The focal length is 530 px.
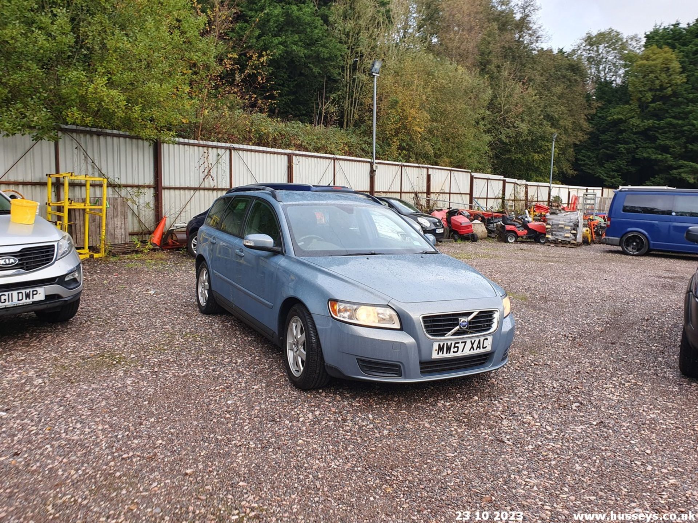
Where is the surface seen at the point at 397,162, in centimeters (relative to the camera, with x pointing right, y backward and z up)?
(201, -2164, 406)

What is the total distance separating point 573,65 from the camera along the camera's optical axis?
5056 centimetres

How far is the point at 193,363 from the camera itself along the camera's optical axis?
4.79 m

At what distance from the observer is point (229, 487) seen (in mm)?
2818

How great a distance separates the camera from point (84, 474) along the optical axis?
2.92 m

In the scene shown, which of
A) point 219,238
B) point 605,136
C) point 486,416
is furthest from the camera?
point 605,136

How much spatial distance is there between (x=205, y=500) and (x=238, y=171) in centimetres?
1274

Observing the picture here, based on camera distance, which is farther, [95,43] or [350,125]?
[350,125]

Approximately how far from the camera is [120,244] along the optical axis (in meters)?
12.0

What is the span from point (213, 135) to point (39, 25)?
7483 millimetres

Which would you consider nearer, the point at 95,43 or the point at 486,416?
the point at 486,416

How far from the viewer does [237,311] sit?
5.39 metres

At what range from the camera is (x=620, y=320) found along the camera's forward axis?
6879mm

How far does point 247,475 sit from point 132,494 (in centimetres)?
60

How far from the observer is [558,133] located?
46781mm

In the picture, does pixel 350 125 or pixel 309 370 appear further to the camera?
pixel 350 125

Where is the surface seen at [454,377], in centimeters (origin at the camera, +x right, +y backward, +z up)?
(80, -397, -88)

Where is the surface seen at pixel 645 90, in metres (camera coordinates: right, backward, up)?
(28.45, -50.47, 16.38)

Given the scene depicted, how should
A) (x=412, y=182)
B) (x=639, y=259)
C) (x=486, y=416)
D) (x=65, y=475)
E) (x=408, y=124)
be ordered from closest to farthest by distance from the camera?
(x=65, y=475)
(x=486, y=416)
(x=639, y=259)
(x=412, y=182)
(x=408, y=124)

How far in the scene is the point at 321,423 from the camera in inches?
142

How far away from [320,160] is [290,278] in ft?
44.6

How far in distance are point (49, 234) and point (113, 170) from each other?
7.21m

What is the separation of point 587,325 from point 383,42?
86.1 ft
